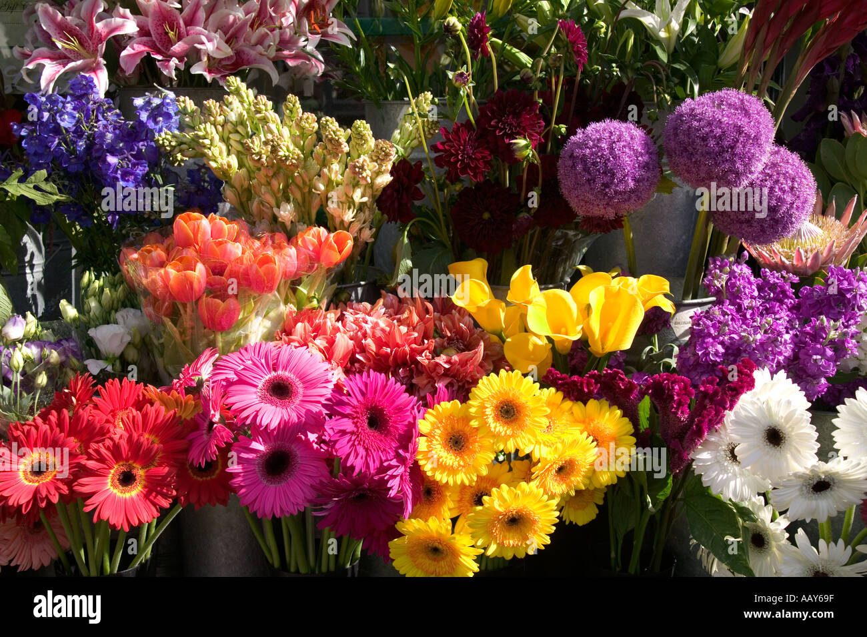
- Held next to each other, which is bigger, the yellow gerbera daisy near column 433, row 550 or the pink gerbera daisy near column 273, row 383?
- The pink gerbera daisy.
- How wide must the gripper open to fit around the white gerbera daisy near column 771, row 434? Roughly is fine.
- Roughly 91 mm.
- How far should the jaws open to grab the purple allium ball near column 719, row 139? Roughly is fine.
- Roughly 114 mm.
